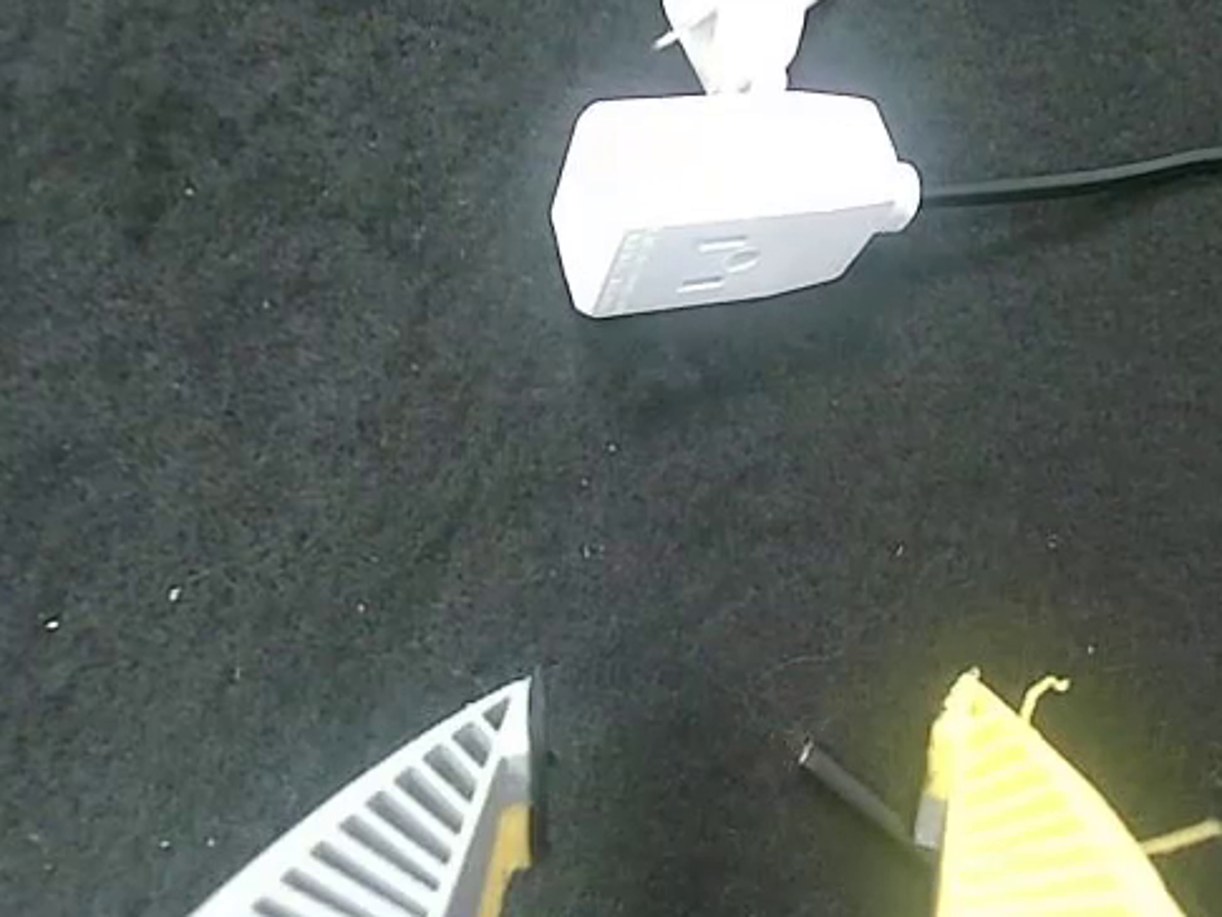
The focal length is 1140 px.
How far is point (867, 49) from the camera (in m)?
0.225
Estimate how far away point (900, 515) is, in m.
0.195
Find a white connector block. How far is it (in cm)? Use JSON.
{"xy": [696, 197], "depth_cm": 17.0}
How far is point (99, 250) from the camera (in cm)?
18.6
